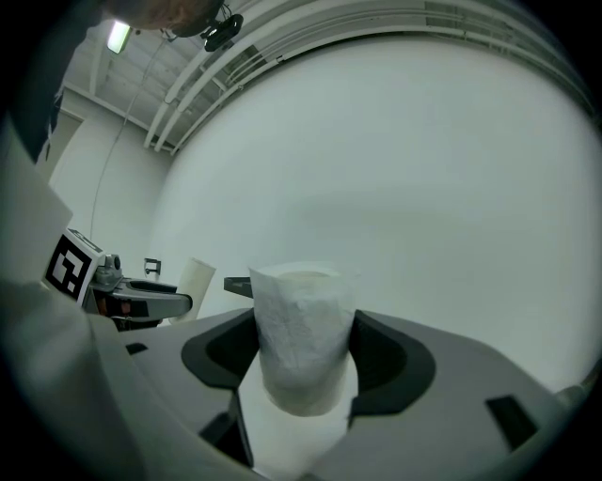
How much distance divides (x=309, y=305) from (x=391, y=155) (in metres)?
0.303

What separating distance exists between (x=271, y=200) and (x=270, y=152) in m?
0.174

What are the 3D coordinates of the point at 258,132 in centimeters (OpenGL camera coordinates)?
(-16.9, 40.5, -45.1)

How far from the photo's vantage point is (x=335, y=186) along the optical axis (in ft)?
0.877

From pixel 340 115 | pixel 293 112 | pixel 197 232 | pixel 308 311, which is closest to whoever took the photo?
pixel 308 311

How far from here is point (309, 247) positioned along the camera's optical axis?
0.267 meters

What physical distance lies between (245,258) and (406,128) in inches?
18.98

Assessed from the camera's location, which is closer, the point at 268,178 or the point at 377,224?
the point at 377,224

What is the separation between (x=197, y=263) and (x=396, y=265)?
294mm

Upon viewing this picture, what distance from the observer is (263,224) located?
332mm

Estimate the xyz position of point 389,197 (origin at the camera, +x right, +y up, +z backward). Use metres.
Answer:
(0.150, 0.072, -0.217)

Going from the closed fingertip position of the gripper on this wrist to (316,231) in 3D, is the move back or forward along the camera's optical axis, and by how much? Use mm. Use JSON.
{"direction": "forward", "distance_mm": 161}

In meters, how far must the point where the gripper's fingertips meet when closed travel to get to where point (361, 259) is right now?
0.155

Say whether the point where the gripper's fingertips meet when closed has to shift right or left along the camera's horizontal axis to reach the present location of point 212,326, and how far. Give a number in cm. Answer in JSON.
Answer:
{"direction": "left", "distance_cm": 4.4}

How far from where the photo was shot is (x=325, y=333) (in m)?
0.078

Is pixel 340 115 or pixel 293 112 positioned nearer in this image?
pixel 340 115

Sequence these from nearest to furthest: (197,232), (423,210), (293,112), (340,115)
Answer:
(423,210), (340,115), (293,112), (197,232)

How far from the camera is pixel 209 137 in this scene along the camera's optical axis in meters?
0.774

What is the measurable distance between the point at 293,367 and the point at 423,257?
224 millimetres

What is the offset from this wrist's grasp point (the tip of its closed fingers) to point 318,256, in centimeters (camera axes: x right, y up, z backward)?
(3.5, 2.3, -14.9)

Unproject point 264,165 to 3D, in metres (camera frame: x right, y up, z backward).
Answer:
(-0.111, 0.215, -0.379)

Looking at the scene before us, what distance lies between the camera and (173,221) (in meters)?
0.715

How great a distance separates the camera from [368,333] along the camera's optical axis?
73mm

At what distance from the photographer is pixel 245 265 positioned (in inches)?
13.19

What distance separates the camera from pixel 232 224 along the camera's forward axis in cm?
38.8

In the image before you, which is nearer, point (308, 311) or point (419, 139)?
point (308, 311)

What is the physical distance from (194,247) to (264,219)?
1.273ft
